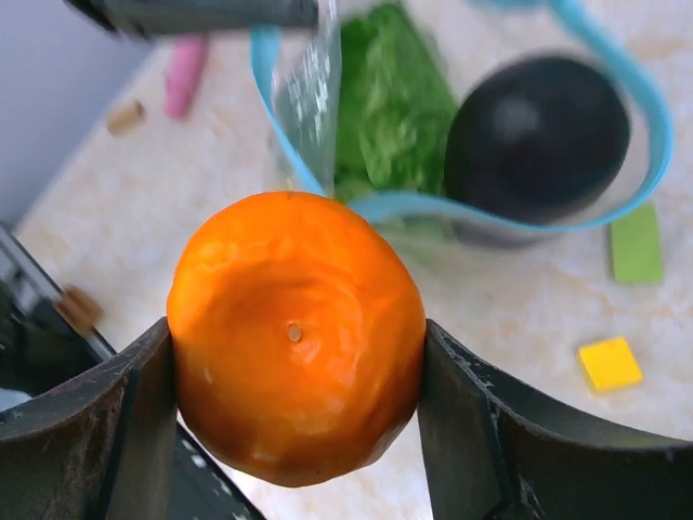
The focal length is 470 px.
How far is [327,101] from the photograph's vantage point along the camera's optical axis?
195 mm

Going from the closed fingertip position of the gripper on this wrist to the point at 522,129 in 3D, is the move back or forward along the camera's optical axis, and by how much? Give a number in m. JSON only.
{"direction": "forward", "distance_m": 0.050}

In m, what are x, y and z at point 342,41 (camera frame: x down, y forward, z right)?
(-0.100, 0.214, -0.002)

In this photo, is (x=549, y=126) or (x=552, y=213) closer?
(x=549, y=126)

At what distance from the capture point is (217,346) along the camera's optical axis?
108 millimetres

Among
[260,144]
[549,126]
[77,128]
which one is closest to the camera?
[549,126]

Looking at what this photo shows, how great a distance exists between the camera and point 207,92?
0.56 m

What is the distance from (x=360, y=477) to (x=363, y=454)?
23.4 centimetres

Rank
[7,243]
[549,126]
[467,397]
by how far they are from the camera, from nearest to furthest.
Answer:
1. [467,397]
2. [549,126]
3. [7,243]

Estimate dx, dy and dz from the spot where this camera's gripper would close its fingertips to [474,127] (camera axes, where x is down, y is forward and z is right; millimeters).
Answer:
(-81, 66, 71)

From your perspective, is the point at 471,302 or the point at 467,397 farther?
the point at 471,302

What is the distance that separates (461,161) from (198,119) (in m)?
0.41

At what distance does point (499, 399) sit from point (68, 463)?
0.228ft

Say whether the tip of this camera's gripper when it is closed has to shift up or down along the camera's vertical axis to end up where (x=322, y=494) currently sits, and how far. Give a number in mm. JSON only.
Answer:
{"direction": "down", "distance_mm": 143}

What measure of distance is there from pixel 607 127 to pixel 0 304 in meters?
0.44

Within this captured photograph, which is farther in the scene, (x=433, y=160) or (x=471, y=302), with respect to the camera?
(x=471, y=302)

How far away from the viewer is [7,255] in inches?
22.63

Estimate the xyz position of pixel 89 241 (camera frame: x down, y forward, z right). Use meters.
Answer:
(-0.022, 0.528, -0.301)

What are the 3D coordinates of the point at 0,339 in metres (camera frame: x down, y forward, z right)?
(0.063, 0.352, -0.275)

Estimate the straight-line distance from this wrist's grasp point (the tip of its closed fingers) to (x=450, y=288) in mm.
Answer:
223

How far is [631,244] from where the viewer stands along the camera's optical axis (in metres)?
0.31

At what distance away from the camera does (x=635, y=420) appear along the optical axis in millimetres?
281

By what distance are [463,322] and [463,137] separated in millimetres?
160

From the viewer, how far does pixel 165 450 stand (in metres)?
0.10

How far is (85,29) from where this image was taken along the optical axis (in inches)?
23.88

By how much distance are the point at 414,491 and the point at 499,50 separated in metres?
0.37

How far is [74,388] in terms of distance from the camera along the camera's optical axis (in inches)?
3.37
